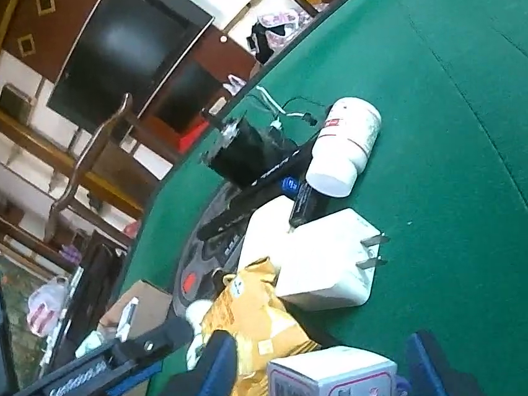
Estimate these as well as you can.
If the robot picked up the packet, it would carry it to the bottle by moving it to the right in the frame.
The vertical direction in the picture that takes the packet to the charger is up.
